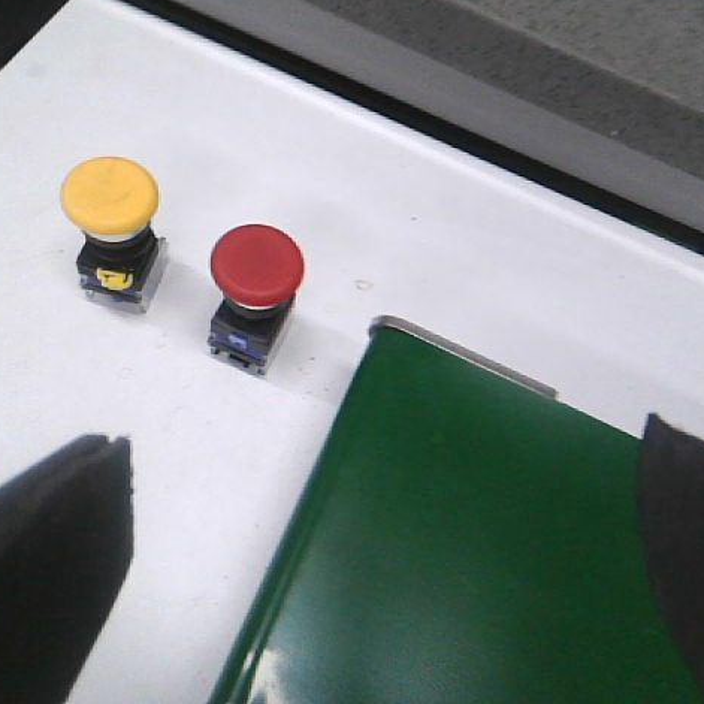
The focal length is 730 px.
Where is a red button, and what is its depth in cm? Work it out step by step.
Location: (257, 266)
Opposite edges: (211, 266), (304, 266)
Apparent size = 304 - 211 = 93 px
True size ~ 3.7 cm
Distance from the camera = focal length * true size / apparent size = 730 * 3.7 / 93 = 29.0 cm
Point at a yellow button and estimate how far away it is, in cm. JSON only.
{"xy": [108, 195], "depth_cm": 29.6}
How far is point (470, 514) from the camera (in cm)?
27.2
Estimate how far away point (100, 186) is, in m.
0.297
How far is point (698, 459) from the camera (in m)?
0.092
